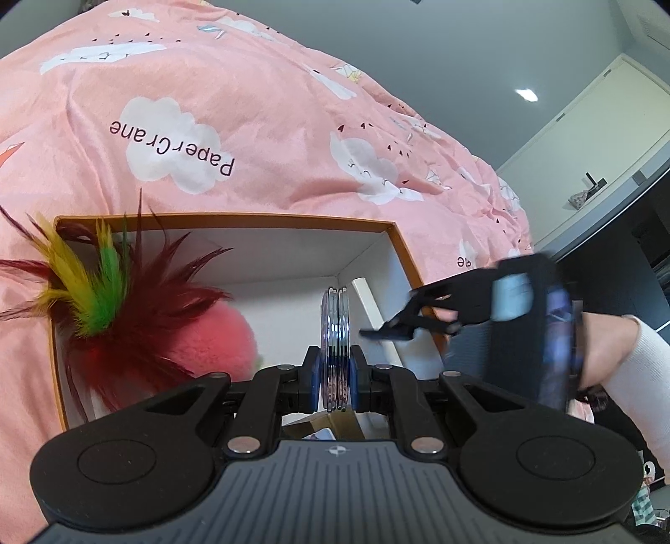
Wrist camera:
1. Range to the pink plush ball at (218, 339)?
0.203 meters
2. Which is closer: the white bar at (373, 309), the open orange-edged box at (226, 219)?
the open orange-edged box
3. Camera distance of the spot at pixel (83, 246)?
0.141 meters
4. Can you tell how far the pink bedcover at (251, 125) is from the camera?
0.371 meters
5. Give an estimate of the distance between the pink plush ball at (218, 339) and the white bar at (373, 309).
0.162 meters
